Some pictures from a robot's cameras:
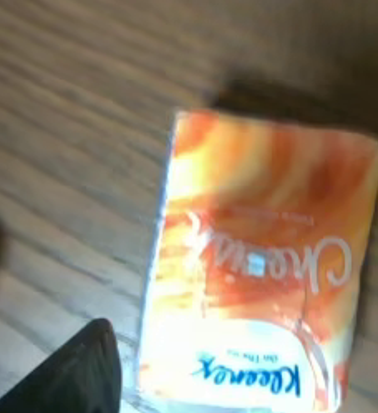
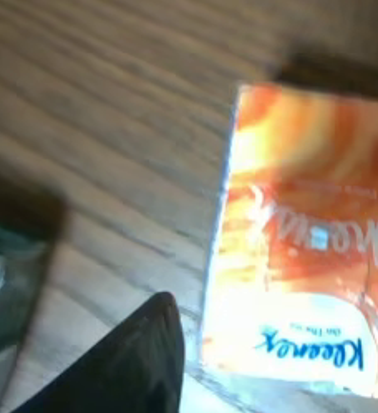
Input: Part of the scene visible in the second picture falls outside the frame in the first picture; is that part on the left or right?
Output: left
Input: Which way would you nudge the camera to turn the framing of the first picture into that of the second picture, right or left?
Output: left
